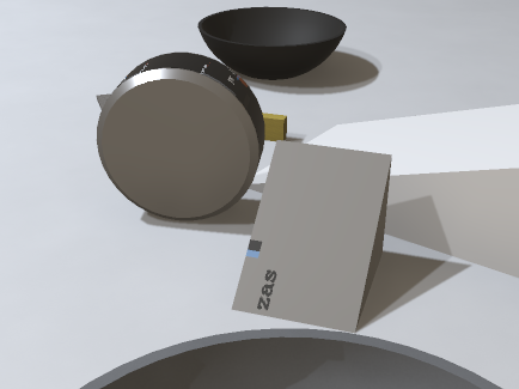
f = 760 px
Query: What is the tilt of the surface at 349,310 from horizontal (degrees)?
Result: ~38 deg.
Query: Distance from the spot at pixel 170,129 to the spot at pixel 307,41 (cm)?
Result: ~31.2 centimeters.
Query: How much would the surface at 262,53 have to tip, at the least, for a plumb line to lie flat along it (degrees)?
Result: ~24 deg.
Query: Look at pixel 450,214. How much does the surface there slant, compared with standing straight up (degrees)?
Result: ~0 deg.
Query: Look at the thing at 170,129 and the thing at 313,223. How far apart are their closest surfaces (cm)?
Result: ~1.4 centimeters.
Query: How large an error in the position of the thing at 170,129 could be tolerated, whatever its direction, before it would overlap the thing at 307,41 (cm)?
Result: ~17.5 centimeters.
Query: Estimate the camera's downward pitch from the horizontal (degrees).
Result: ~27 deg.
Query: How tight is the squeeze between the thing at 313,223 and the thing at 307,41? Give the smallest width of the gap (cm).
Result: ~21.7 centimeters.
